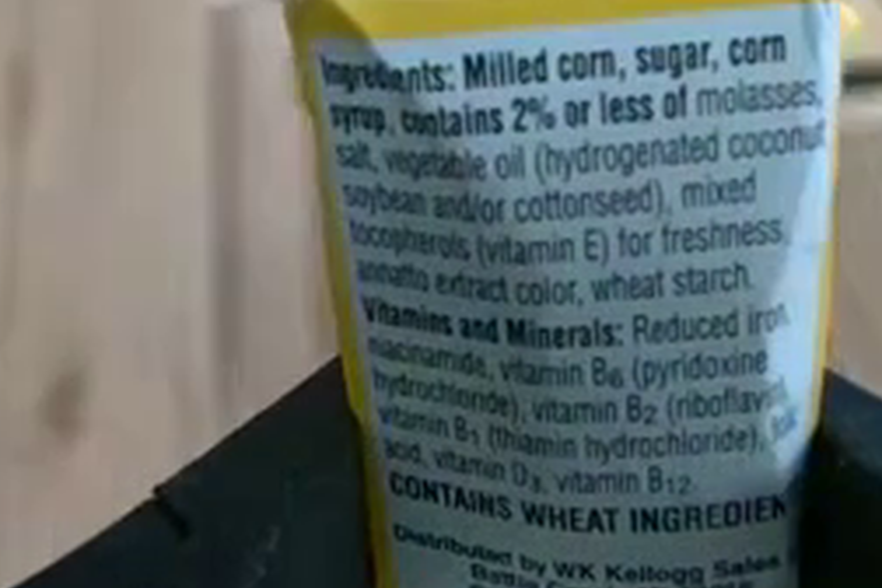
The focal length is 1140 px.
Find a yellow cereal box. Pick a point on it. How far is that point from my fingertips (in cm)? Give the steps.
Where the fingertips would meet: pixel (579, 394), depth: about 10.9 cm
Yellow cereal box: pixel (561, 341), depth: about 8.1 cm
Ahead = object depth - fingertip depth = 8.1 - 10.9 = -2.8 cm
Right of the fingertips: about -0.4 cm
Down from the fingertips: about -0.9 cm
Total distance = sqrt(ahead^2 + right^2 + down^2) = sqrt((-2.8)^2 + (-0.4)^2 + (-0.9)^2) = 3.0 cm
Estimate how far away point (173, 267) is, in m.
0.530
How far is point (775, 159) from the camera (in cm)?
7.7
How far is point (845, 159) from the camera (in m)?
0.396
